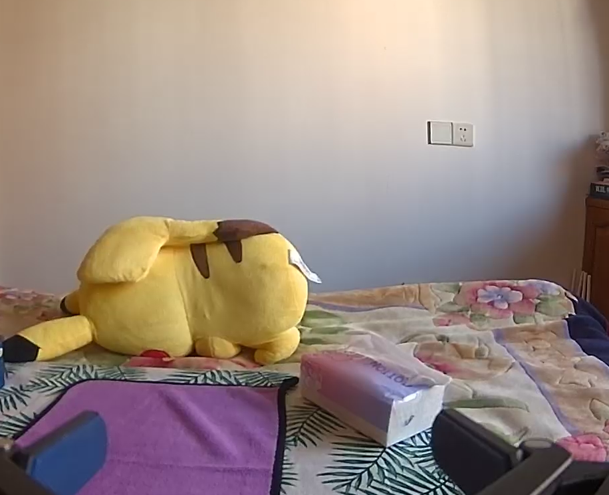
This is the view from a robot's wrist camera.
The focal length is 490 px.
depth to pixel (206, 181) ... 1.77 m
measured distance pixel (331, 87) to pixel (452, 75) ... 0.45 m
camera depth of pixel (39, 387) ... 0.57 m
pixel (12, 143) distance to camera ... 1.75 m
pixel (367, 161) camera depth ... 1.75 m
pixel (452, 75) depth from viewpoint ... 1.69 m
